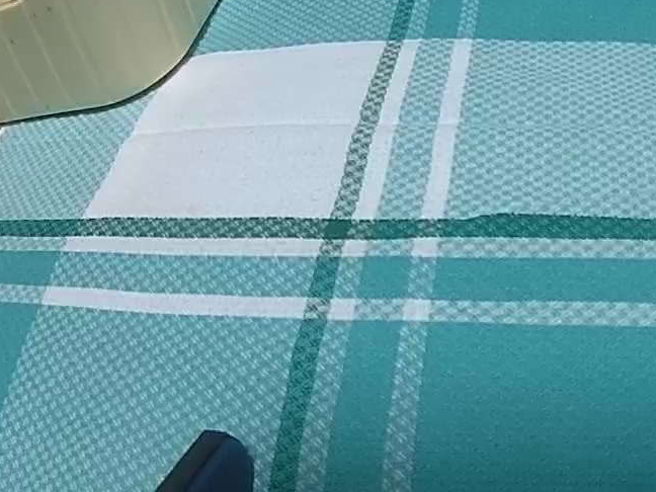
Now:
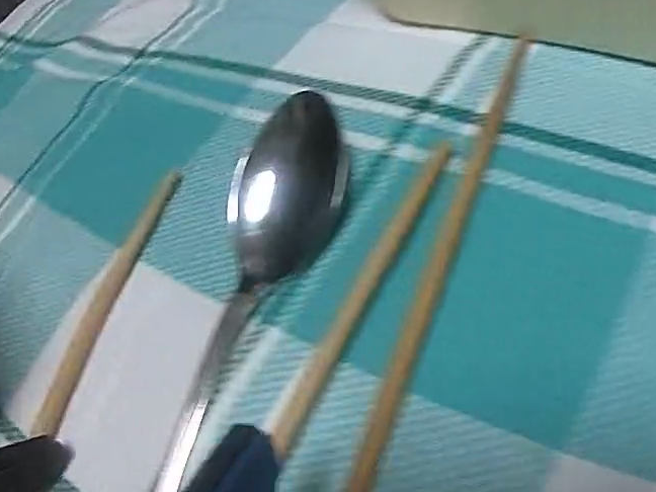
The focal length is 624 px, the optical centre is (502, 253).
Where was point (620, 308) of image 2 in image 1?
[4, 400]
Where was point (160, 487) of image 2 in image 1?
out of view
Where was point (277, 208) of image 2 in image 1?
out of view
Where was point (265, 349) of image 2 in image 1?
out of view
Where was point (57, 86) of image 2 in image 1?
out of view
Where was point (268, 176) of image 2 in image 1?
out of view
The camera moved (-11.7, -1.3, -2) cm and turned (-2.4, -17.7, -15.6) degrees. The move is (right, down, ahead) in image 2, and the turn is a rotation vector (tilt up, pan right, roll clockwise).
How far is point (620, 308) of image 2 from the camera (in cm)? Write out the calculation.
Same point in image 1: (4, 400)
Lens distortion: too large to triangulate
Depth by eye ~ 16.4 cm
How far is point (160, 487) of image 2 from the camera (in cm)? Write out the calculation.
Same point in image 1: out of view, so can't triangulate
Depth by eye ~ 14.2 cm
